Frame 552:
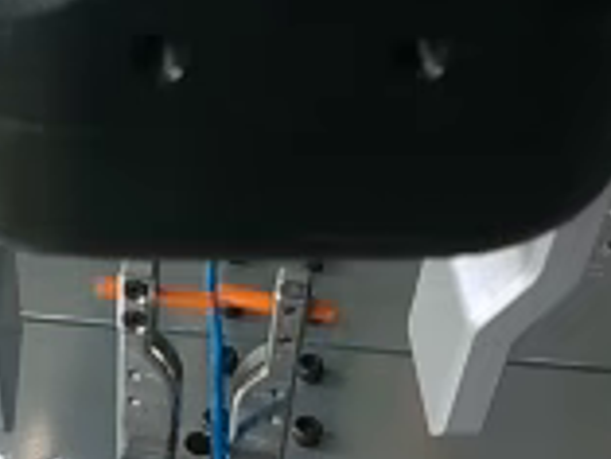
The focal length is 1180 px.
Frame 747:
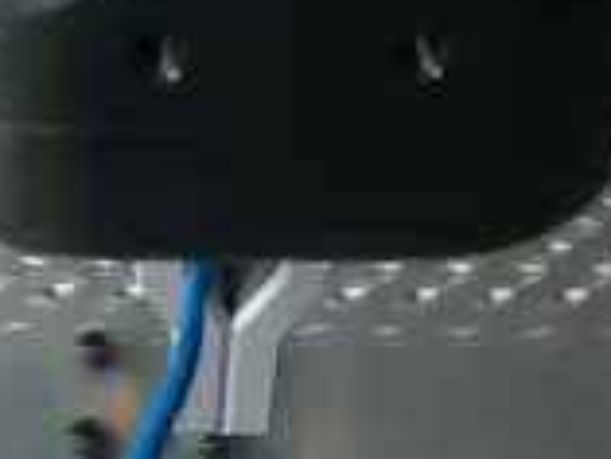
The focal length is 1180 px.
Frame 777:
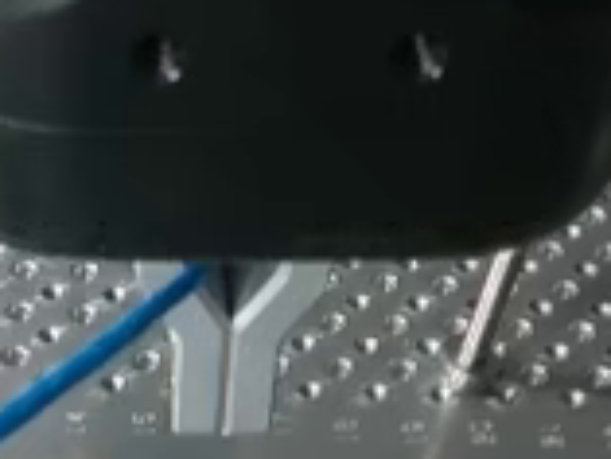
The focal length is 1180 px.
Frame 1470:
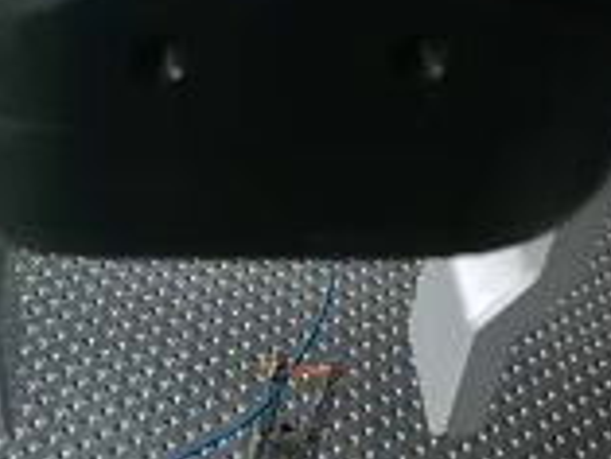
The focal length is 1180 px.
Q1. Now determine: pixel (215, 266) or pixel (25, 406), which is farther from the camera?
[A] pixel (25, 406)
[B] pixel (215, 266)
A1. B

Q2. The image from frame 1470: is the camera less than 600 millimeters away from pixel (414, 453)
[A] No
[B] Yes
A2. A

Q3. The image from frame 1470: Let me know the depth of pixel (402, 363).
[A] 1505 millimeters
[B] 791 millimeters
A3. B

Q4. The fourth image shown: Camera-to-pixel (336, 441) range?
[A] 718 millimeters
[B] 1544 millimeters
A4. A

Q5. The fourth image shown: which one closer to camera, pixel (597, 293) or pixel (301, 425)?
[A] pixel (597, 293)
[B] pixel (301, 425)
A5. B

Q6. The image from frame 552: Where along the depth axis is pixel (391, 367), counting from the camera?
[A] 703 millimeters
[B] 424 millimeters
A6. B

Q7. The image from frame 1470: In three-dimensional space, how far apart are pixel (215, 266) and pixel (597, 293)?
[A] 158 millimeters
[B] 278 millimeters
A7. B

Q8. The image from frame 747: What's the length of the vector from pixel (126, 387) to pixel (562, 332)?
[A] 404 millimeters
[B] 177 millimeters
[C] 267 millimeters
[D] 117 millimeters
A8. D

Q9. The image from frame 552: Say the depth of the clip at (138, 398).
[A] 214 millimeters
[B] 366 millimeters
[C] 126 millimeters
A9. A

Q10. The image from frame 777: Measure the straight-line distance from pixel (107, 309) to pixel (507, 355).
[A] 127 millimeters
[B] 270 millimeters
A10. A

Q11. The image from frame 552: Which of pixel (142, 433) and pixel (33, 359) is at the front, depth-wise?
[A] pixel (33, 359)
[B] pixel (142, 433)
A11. B

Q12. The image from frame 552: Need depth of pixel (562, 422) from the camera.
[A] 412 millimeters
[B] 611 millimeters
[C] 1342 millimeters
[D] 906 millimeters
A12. A

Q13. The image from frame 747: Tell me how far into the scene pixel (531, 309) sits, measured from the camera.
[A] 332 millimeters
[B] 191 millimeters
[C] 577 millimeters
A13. A

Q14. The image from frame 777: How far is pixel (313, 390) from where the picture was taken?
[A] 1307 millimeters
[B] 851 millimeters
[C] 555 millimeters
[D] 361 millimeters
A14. D

